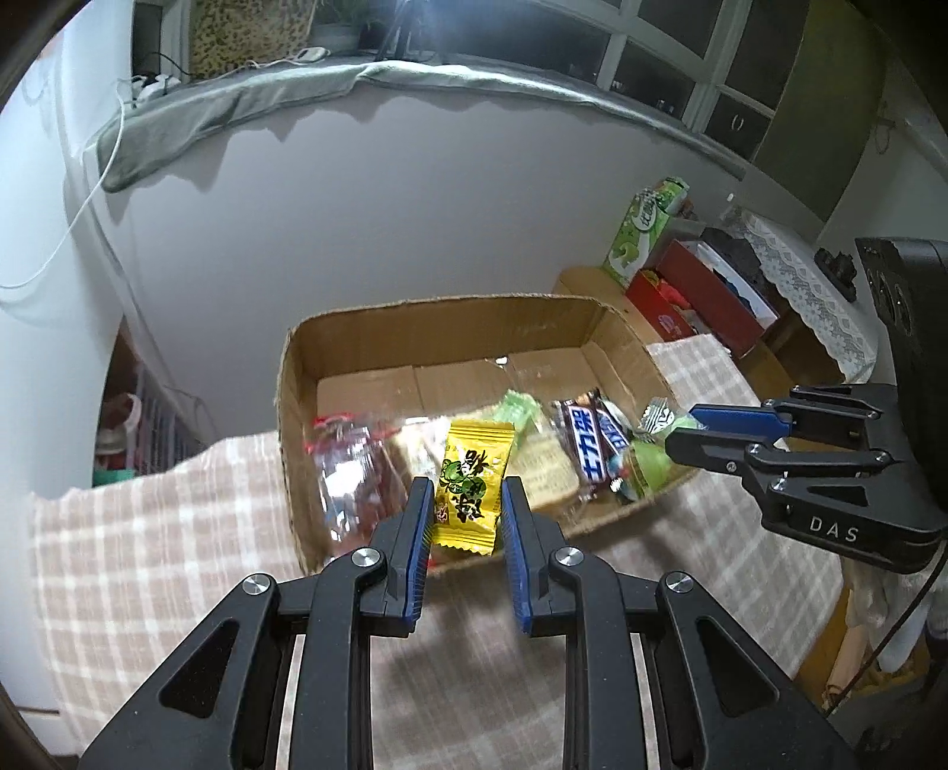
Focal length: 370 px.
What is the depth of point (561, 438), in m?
0.238
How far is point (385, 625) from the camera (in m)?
0.067
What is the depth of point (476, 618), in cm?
19.5
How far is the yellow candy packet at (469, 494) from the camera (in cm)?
13.3
